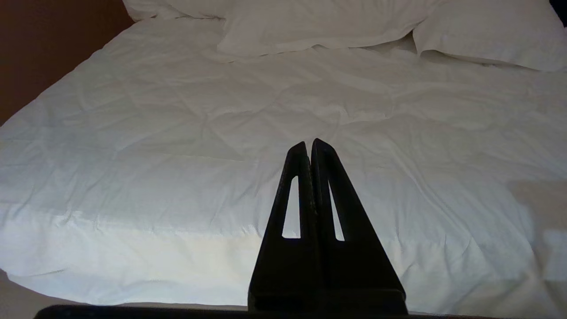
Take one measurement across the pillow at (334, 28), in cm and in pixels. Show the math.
True size ≈ 59.5 cm
Edges: (224, 28), (412, 28)
Size in the image = 412 - 224 = 188 px
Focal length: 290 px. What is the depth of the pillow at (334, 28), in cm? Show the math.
Depth = focal length × true size / size in the image = 290 × 59.5 / 188 = 91.8 cm
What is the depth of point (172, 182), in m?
0.540
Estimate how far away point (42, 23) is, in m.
1.559
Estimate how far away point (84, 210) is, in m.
0.521
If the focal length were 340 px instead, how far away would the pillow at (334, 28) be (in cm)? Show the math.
Depth = focal length × true size / size in the image = 340 × 59.5 / 188 = 107.6 cm
